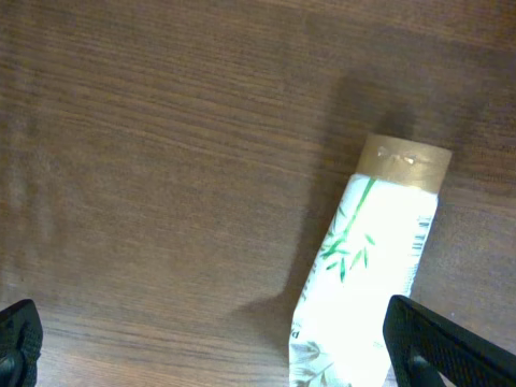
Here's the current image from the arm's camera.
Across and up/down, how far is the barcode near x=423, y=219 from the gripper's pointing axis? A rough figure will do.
right 5 inches and down 1 inch
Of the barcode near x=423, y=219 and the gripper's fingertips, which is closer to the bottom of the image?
the gripper's fingertips
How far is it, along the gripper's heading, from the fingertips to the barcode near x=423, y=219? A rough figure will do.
4 inches
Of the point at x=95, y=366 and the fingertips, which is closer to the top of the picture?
the fingertips
